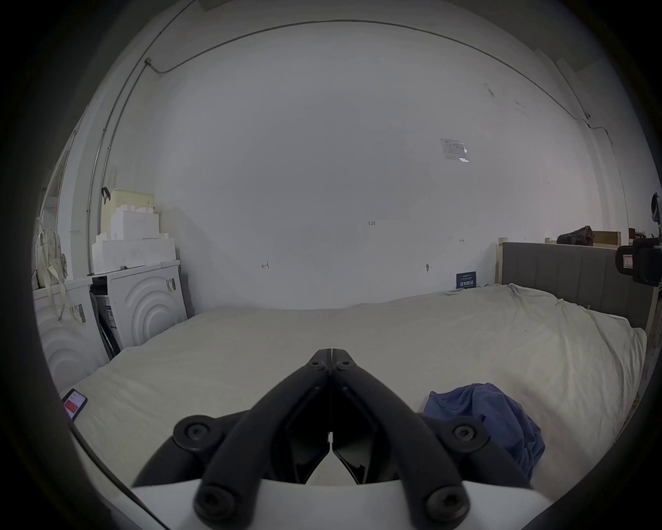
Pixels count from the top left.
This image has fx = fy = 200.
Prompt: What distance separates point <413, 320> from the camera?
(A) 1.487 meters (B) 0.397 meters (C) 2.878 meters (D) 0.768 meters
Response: D

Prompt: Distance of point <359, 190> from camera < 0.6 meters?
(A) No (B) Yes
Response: A

